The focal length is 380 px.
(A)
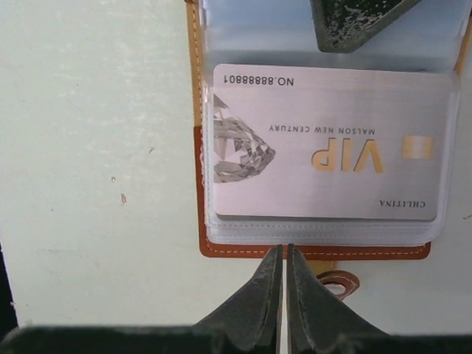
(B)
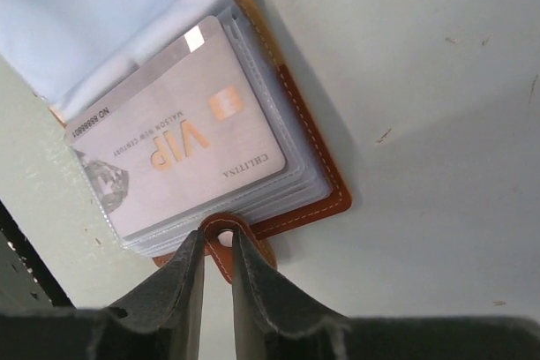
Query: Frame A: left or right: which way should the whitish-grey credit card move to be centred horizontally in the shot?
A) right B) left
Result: B
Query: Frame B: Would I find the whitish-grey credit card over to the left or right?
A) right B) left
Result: B
